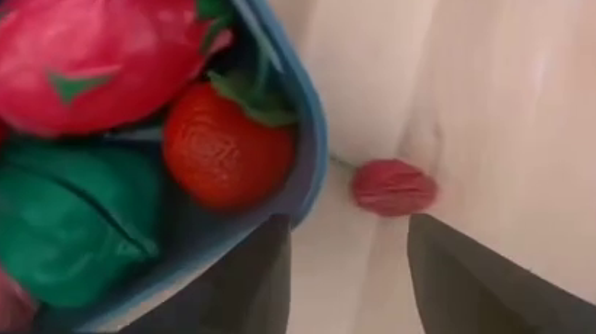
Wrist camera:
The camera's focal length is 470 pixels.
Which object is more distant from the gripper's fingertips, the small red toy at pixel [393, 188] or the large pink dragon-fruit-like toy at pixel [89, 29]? The large pink dragon-fruit-like toy.
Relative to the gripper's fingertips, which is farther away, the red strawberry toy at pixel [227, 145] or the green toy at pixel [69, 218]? The green toy.
